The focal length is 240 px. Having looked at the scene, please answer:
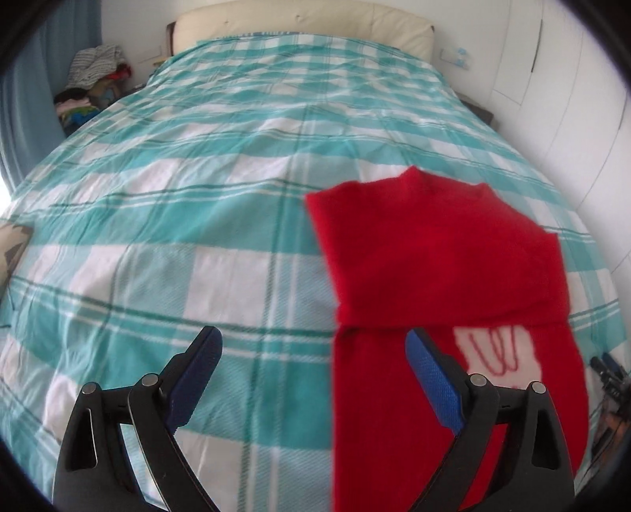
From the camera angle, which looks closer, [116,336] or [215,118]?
[116,336]

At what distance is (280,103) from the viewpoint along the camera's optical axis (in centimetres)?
52.1

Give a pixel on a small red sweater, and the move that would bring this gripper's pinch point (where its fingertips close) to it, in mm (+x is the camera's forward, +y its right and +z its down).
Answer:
[434,252], offset (107, 130, -45)

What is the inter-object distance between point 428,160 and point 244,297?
368mm

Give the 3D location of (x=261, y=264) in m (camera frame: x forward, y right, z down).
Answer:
(0.228, -0.048, 0.002)

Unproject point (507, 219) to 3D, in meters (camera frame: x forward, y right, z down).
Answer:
(0.272, 0.290, -0.063)

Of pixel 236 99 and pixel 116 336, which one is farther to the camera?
pixel 236 99

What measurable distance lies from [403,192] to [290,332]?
8.76 inches

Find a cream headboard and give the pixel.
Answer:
[299, 19]

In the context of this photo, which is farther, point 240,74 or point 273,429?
point 240,74

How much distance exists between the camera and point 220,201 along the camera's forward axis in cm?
26.1

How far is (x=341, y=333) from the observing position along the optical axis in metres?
0.189

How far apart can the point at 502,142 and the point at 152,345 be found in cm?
95.6

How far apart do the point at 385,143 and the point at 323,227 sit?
0.250 metres

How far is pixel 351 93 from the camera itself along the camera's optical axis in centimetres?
61.6

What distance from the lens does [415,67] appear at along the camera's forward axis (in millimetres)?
911

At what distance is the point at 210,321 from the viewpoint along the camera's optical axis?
195mm

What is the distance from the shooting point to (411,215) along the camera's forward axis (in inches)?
10.63

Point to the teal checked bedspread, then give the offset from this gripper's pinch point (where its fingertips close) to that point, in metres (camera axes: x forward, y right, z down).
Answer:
(196,236), offset (0.102, -0.119, -0.062)

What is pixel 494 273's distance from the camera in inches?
8.62
